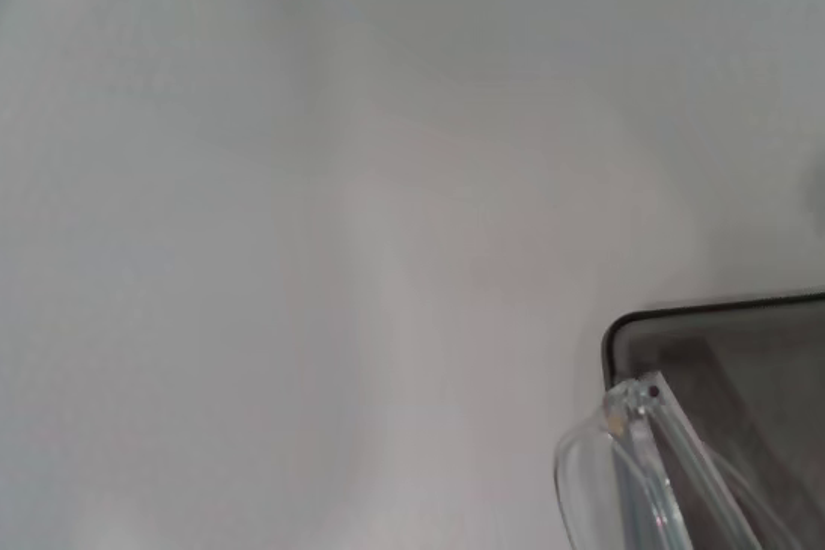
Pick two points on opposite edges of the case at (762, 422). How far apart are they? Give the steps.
Physical size ≈ 5.3 cm
Endpoints: (749, 300), (773, 514)
Size in pixels = √((773 − 749)² + (514 − 300)²) = 215 px
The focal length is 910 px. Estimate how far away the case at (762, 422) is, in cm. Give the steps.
Depth = focal length × physical size / size in pixels = 910 × 5.3 / 215 = 22.4 cm
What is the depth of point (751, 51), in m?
0.26
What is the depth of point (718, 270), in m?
0.25
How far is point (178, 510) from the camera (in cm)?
24.5
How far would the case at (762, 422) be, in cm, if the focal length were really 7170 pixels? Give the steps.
Depth = focal length × physical size / size in pixels = 7170 × 5.3 / 215 = 176.7 cm
